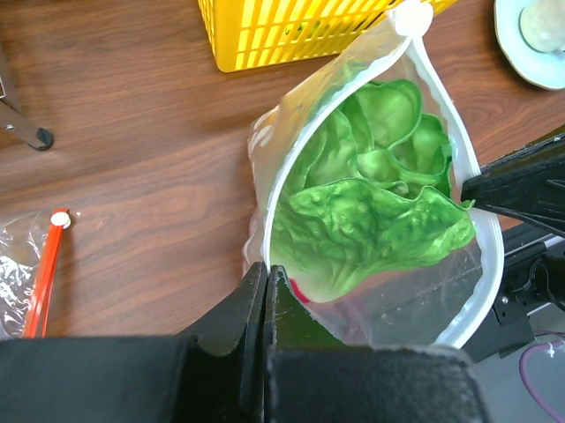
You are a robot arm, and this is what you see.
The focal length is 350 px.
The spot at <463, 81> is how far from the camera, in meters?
In this image, the depth of the spot at <463, 81> is roughly 0.508 m.
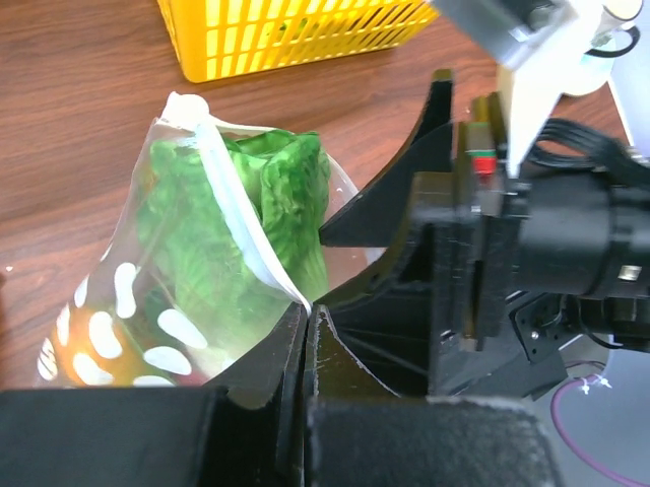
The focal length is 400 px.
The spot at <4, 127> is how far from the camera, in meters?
In this image, the depth of the spot at <4, 127> is roughly 0.331 m.
